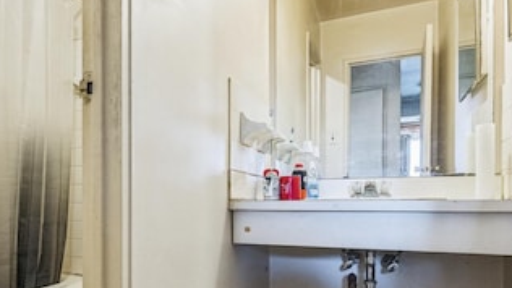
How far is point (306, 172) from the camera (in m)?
1.84
